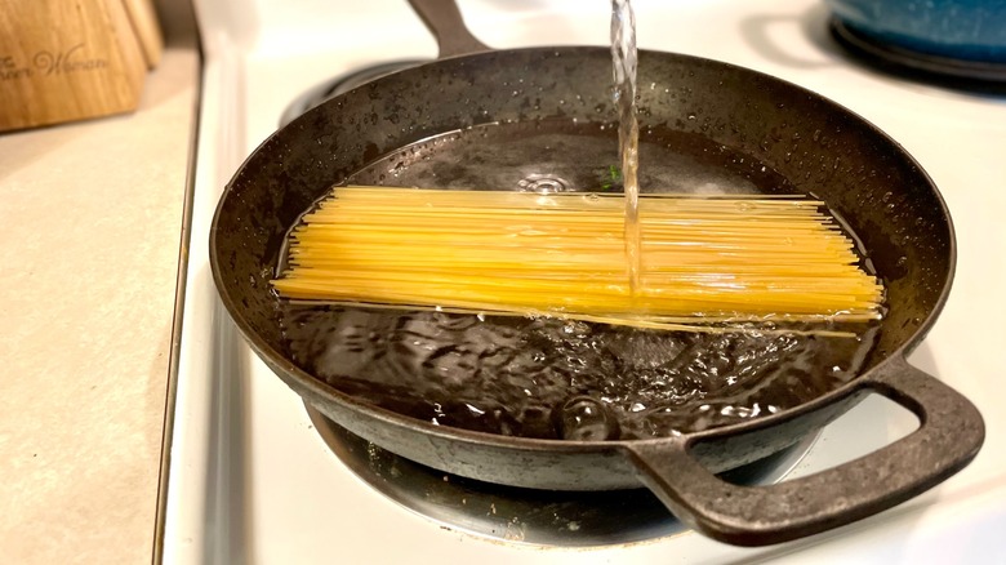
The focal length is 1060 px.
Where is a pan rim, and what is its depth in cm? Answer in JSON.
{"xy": [555, 443], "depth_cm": 41.1}
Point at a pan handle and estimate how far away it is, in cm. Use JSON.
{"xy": [827, 486], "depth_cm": 39.1}
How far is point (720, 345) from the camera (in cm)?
54.0
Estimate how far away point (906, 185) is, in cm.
59.5
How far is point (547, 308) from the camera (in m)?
0.568
